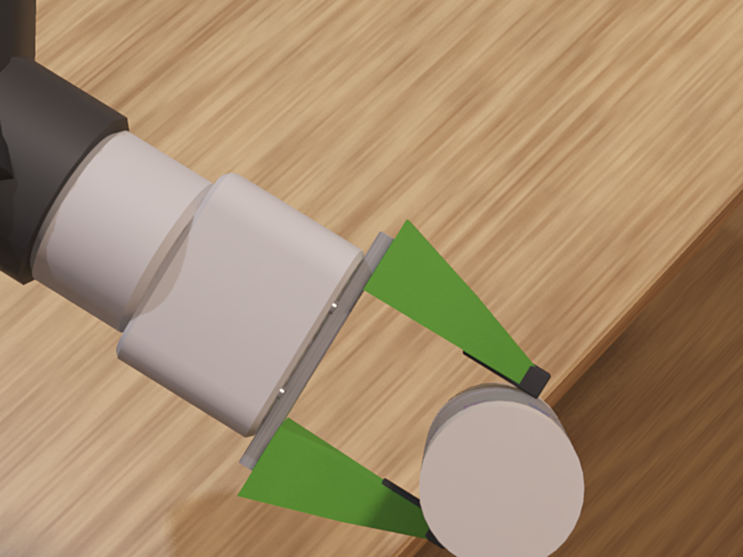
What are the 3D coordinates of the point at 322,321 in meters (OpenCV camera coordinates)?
(-0.017, 0.014, 0.545)

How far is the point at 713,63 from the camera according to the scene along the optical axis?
3.126 feet

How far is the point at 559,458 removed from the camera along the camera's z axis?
50.3cm

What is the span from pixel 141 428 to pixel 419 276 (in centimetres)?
33.0

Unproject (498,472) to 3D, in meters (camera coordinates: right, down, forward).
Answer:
(0.040, 0.060, 0.504)

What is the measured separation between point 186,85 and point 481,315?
0.44 meters

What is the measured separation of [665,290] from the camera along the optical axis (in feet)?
5.26

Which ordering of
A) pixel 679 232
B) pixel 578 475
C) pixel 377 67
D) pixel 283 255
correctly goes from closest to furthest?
pixel 578 475 < pixel 283 255 < pixel 679 232 < pixel 377 67

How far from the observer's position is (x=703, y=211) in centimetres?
90.1

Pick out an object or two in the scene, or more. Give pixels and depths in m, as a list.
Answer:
- bottle [499, 475]: 0.504 m

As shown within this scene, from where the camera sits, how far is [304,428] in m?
0.58

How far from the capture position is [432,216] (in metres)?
0.90

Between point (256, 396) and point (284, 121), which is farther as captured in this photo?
point (284, 121)

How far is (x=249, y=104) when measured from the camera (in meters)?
0.94

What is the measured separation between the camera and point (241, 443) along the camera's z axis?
835mm

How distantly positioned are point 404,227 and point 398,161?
37.7 centimetres

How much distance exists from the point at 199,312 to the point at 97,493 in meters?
0.30
